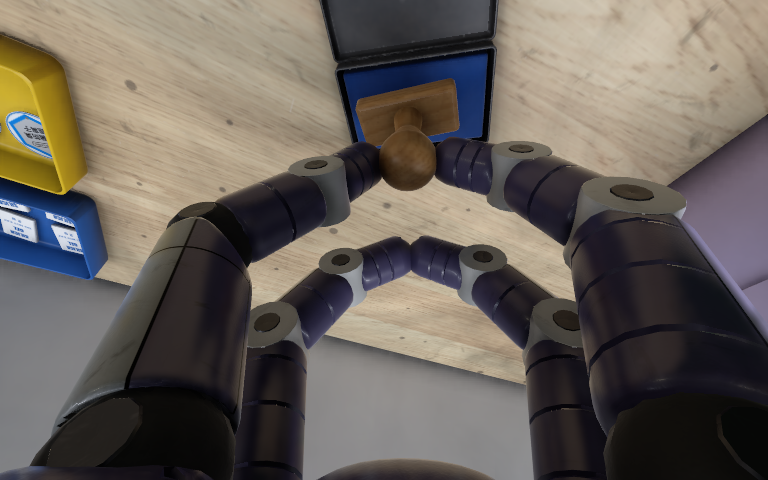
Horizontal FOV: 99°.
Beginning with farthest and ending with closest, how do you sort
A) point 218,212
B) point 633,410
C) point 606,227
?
point 218,212, point 606,227, point 633,410

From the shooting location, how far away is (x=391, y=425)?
1.705ft

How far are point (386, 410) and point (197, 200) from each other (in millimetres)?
416

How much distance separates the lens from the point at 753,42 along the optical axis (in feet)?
0.722

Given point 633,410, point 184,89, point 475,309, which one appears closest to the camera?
point 633,410

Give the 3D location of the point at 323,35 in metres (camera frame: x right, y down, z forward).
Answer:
(-0.042, -0.141, 0.228)

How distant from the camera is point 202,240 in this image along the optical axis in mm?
98

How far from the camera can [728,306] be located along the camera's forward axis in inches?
2.50

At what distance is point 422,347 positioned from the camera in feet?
1.889

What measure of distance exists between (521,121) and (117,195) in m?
0.401

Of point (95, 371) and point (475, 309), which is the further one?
point (475, 309)

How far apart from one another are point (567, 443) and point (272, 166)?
295 millimetres

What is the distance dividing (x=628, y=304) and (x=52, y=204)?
1.494ft

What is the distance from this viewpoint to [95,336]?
0.424 meters

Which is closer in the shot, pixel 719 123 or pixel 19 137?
pixel 719 123

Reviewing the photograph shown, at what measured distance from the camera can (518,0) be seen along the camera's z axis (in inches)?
8.22

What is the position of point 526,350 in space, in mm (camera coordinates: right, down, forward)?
(65, 50, 150)

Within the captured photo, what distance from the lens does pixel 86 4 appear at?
0.724 feet

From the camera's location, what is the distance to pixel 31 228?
0.376 metres

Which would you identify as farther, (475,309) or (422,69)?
(475,309)

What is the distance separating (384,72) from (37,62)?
0.802 feet

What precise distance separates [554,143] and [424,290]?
0.796 ft

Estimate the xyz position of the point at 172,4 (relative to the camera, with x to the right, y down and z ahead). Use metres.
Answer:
(-0.140, -0.156, 0.218)
